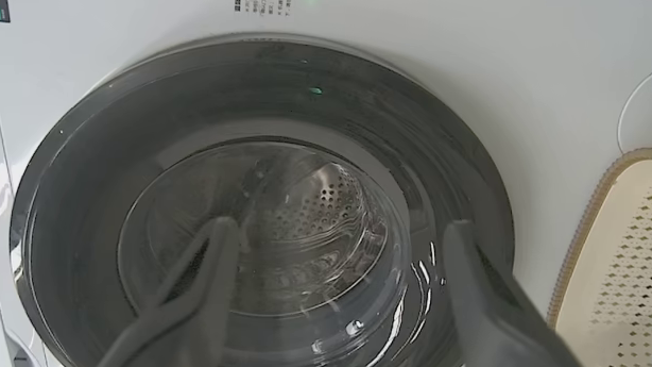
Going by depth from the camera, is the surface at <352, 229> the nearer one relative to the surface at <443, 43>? no
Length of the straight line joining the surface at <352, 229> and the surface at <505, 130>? 18.4 cm
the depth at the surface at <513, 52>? 43.6 cm
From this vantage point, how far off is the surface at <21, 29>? 40.5 cm
